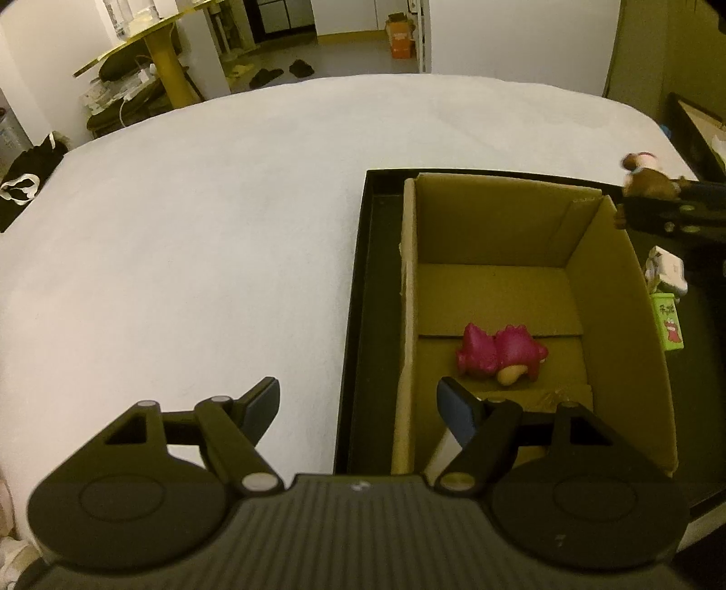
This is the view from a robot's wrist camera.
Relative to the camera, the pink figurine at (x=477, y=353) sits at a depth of 20.8 cm.
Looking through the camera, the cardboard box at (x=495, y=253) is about 25.4 cm away.
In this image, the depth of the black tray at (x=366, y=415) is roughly 22.5 cm.
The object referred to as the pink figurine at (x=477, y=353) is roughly 3.8 cm long.
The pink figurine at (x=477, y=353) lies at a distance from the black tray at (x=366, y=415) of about 8.6 cm.
